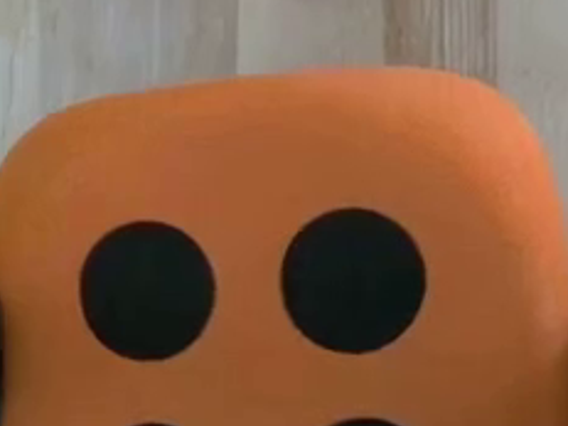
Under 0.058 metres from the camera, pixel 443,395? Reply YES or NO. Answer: NO
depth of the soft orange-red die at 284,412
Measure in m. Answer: 0.095
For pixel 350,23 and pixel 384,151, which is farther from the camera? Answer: pixel 350,23
